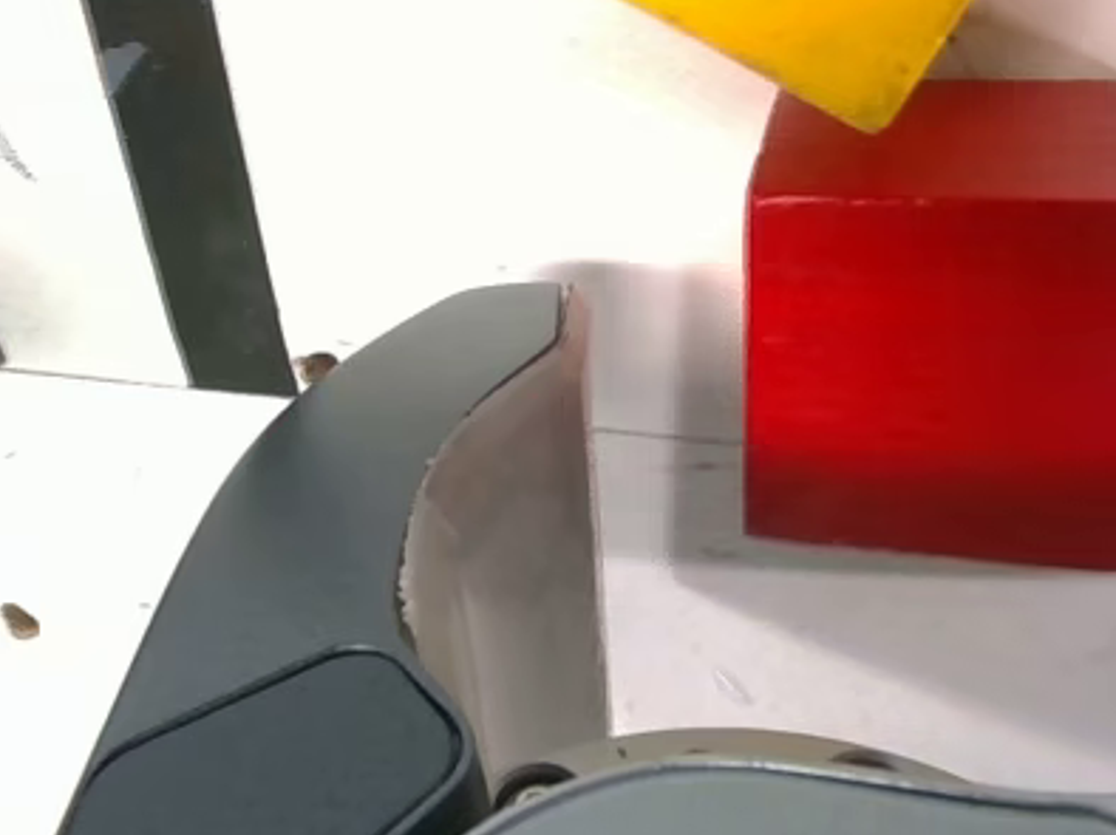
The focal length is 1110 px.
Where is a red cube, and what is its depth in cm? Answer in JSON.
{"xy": [975, 278], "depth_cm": 9.9}
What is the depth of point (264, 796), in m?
0.067
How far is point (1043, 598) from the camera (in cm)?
16.3
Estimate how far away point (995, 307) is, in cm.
10.0
